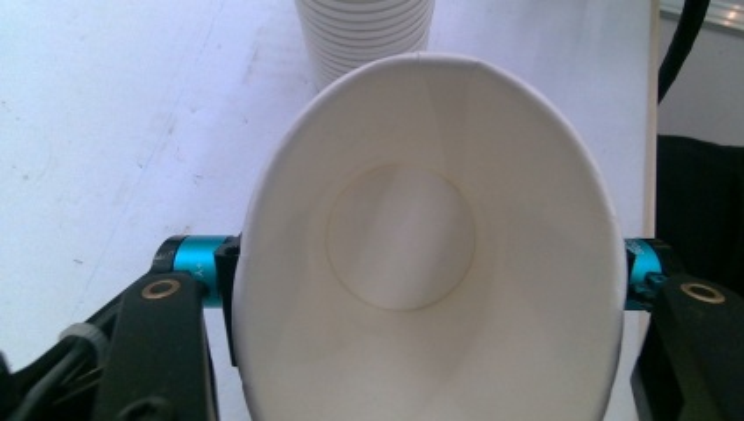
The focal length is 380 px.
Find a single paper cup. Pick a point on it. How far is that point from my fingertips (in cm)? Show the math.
Where the fingertips would meet: at (404, 235), depth ~ 11.4 cm
Single paper cup: at (420, 264), depth ~ 11.6 cm
Forward = object depth - fingertip depth = 11.6 - 11.4 = 0.2 cm
Right of the fingertips ~ 0.5 cm
Down from the fingertips ~ 0.9 cm
Total distance = sqrt(forward**2 + right**2 + down**2) = sqrt(0.2**2 + 0.5**2 + 0.9**2) = 1.0 cm
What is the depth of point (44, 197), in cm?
23.1
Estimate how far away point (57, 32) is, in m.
0.276
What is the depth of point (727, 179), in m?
0.344
